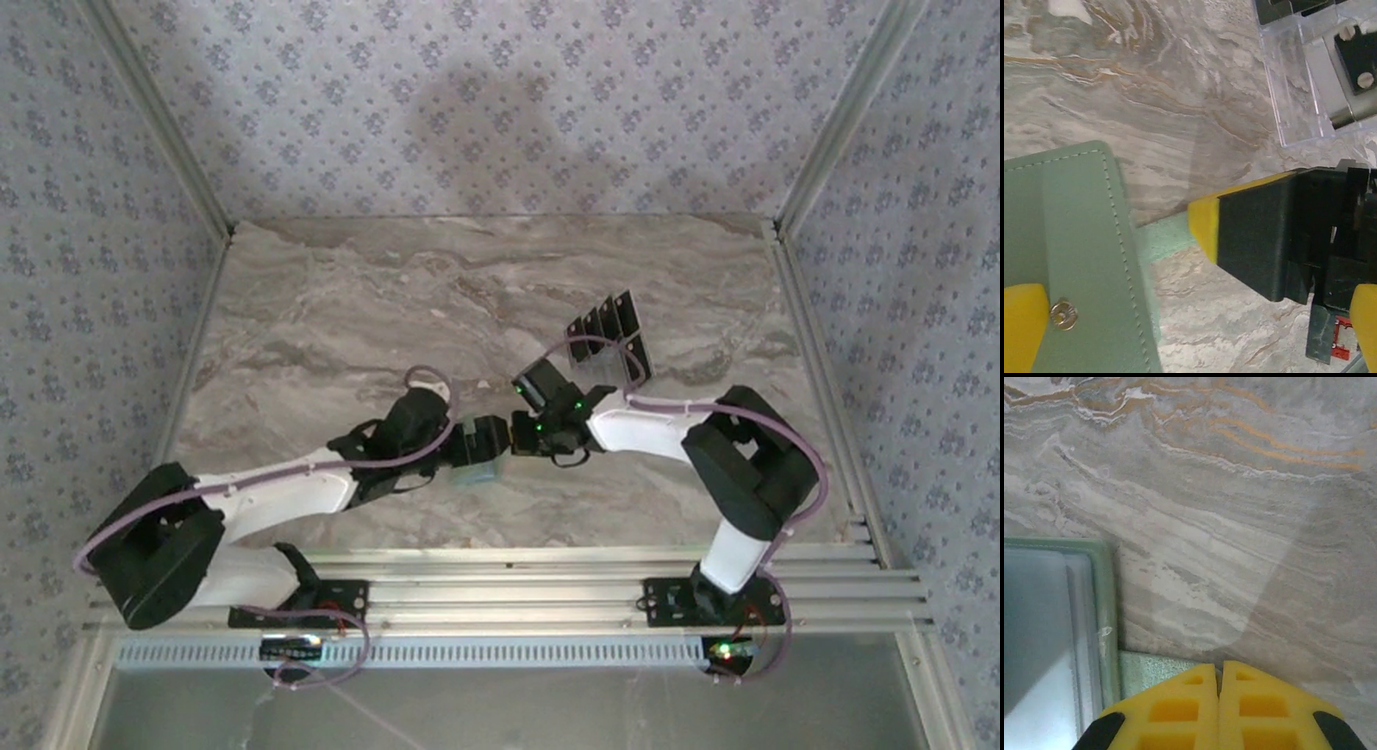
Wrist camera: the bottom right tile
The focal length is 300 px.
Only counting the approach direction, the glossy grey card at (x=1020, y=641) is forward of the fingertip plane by 2.4 centimeters.
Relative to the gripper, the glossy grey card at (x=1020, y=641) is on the left.
